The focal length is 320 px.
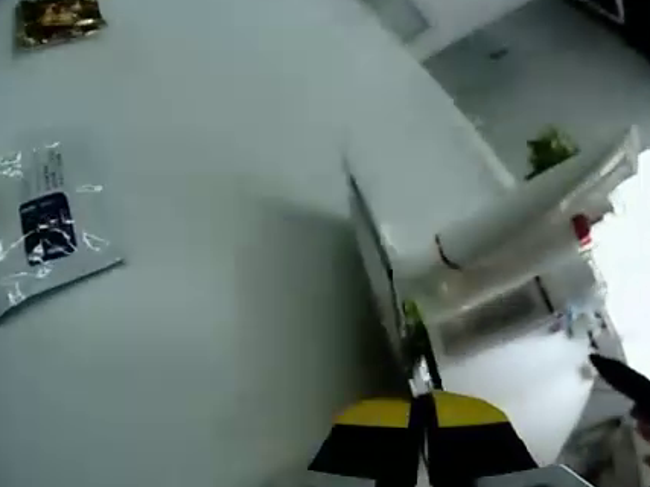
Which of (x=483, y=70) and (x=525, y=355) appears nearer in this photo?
(x=525, y=355)

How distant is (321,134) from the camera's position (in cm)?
23.7

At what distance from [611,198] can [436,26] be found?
2708 mm

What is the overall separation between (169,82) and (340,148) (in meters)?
0.141

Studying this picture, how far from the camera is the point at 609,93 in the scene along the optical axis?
1.622 metres

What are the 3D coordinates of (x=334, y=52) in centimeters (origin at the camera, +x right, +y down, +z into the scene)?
(-0.3, -23.8, 35.6)

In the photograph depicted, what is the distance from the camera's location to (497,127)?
233.1 cm

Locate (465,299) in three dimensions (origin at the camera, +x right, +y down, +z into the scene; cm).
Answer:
(10.5, 4.2, 22.5)

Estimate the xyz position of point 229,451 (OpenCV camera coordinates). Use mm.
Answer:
(-37, 68, 90)

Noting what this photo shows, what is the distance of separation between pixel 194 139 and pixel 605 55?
10.719 feet

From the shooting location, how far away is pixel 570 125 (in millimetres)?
1862

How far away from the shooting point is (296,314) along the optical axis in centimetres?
14.2

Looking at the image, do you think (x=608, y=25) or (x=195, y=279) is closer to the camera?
(x=195, y=279)

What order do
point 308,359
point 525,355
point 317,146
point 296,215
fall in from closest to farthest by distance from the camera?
1. point 308,359
2. point 296,215
3. point 317,146
4. point 525,355

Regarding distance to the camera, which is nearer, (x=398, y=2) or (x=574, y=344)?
(x=574, y=344)

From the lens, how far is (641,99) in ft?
4.630

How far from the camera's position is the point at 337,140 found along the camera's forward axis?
24.8 cm

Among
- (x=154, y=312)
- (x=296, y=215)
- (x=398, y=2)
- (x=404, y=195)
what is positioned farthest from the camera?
(x=398, y=2)

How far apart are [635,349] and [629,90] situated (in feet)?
6.781

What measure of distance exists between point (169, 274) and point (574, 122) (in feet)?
9.118

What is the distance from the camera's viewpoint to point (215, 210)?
0.139 m

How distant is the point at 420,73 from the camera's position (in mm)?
831

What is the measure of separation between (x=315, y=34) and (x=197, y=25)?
0.207 m
